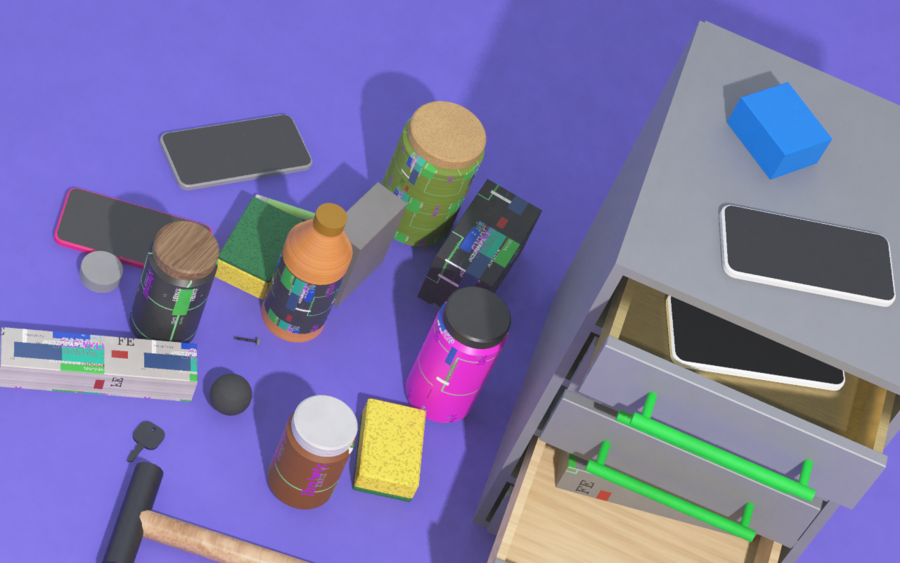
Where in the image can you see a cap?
(100, 271)

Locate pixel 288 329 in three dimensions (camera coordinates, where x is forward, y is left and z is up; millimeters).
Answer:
(2279, 157, -47)

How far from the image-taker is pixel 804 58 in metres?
2.73

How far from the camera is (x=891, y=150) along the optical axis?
207.3 cm

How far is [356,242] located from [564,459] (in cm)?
30.1

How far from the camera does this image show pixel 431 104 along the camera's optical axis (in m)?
2.33

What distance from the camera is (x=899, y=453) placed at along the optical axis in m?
2.42

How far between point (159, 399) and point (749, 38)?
90.0cm

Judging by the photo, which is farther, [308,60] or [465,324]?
[308,60]

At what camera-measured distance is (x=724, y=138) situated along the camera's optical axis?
2024 mm

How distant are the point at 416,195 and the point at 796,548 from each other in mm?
527

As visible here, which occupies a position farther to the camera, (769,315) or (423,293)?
(423,293)

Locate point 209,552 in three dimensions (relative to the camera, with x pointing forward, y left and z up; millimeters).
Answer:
(2109, 216, -243)

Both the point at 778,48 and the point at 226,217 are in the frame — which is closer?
the point at 226,217

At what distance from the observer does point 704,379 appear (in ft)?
6.16

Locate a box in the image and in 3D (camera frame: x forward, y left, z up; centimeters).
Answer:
[98,364], at (217.3, 32.6, -7.7)

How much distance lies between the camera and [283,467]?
2144 millimetres

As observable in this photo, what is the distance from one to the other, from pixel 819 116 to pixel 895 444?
493mm

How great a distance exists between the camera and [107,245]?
2291 millimetres
